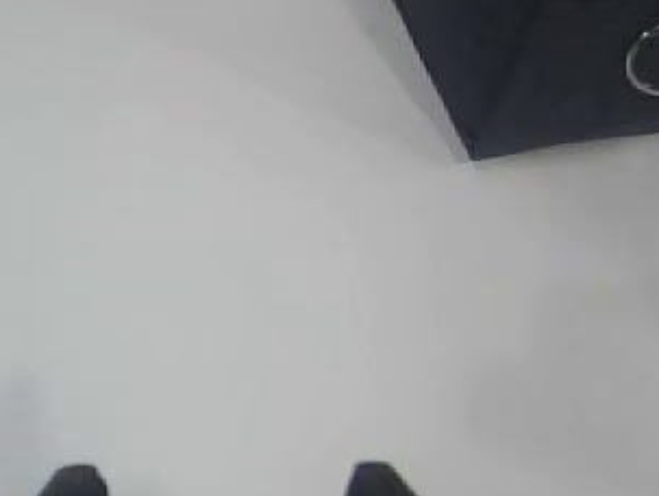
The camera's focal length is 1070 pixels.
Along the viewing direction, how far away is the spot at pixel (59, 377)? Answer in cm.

37.5

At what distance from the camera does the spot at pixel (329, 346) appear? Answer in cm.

39.0

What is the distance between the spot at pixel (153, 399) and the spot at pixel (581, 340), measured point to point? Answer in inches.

6.1

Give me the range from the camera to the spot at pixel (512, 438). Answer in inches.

14.7

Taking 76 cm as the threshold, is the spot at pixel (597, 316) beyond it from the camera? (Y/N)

N

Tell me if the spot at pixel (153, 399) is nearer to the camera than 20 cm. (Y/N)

N

